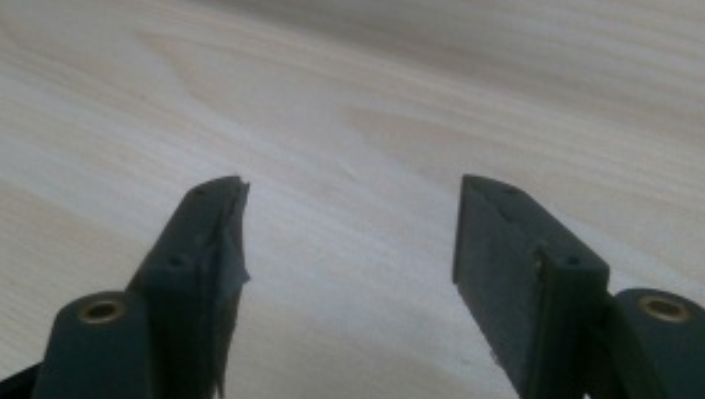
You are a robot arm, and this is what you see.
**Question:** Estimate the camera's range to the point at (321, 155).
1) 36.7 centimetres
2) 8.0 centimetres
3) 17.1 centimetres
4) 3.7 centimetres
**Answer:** 3)

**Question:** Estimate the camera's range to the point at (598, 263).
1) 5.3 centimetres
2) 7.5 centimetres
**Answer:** 2)

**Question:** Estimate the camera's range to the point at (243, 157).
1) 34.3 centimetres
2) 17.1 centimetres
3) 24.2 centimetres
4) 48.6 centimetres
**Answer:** 2)

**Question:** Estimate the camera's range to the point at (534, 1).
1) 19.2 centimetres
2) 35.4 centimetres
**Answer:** 1)

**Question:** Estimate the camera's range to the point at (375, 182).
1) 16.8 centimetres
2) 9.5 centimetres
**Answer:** 1)

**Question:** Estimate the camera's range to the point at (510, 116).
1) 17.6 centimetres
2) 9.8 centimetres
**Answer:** 1)

